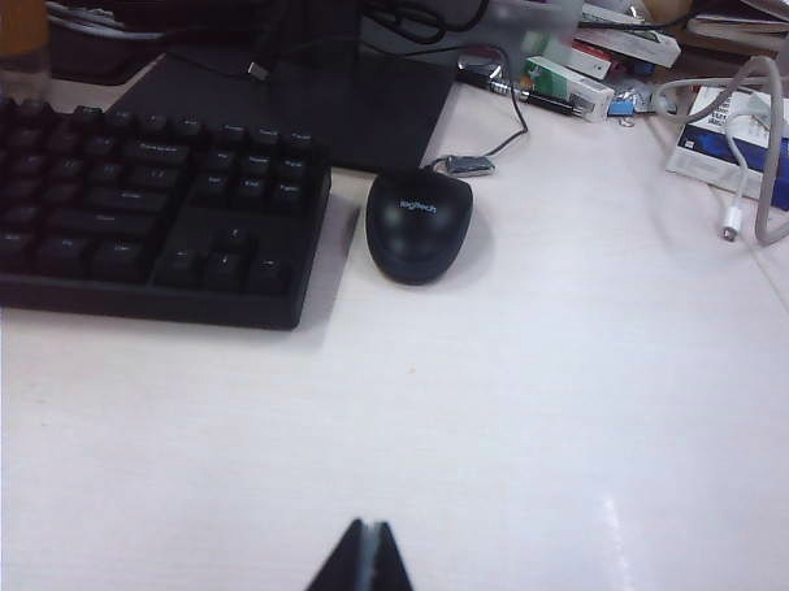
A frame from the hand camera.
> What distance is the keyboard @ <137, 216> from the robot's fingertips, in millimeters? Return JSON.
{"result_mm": 245}
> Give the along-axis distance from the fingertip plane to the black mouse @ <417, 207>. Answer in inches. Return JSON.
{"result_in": 9.6}
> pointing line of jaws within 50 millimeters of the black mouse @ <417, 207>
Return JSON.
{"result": true}
